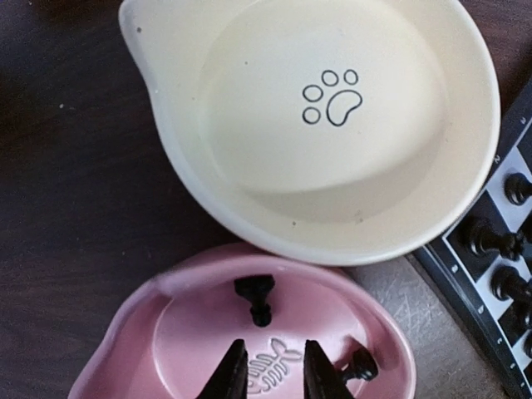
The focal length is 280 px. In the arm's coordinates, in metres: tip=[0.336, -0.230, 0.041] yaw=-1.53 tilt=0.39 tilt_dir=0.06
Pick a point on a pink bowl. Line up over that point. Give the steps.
Pink bowl: pixel (172, 332)
Where the gripper would land: (277, 327)
Gap right in the picture ≈ -0.049 m
Gap up in the picture ≈ -0.006 m
Picture right, in the arm's axes = (cos(yaw), sin(yaw)) = (cos(-1.53), sin(-1.53)) = (0.041, -0.999)
Picture up, in the arm's axes = (-sin(yaw), cos(yaw)) = (0.999, 0.041)
Move = gap right · picture right + gap up · picture up = -0.049 · (0.041, -0.999) + (-0.006) · (0.999, 0.041) = (-0.008, 0.049) m
Target = tip + move = (0.336, -0.230) + (-0.008, 0.049) = (0.328, -0.181) m
Distance to move = √((-0.008)² + 0.049²) = 0.050 m
Already lined up (within 0.02 m)? 0.050 ≥ 0.02, so no
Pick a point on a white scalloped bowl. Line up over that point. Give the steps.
White scalloped bowl: pixel (329, 126)
Where the gripper would land: (277, 327)
Gap right in the picture ≈ 0.020 m
Gap up in the picture ≈ 0.085 m
Picture right, in the arm's axes = (cos(yaw), sin(yaw)) = (cos(-1.53), sin(-1.53)) = (0.041, -0.999)
Picture up, in the arm's axes = (-sin(yaw), cos(yaw)) = (0.999, 0.041)
Move = gap right · picture right + gap up · picture up = 0.020 · (0.041, -0.999) + 0.085 · (0.999, 0.041) = (0.086, -0.016) m
Target = tip + move = (0.336, -0.230) + (0.086, -0.016) = (0.422, -0.246) m
Distance to move = √(0.086² + (-0.016)²) = 0.087 m
Already lined up (within 0.02 m)? 0.087 ≥ 0.02, so no
